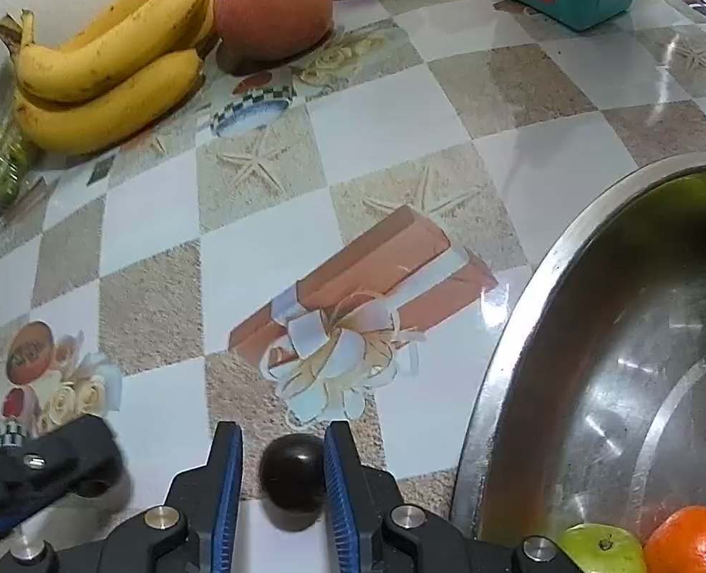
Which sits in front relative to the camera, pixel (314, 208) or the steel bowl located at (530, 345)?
steel bowl located at (530, 345)
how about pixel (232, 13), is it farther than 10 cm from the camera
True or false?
True
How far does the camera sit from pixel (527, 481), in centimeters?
11.1
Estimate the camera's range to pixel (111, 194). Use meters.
0.234
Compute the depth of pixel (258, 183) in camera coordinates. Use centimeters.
20.3
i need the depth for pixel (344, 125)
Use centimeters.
20.2
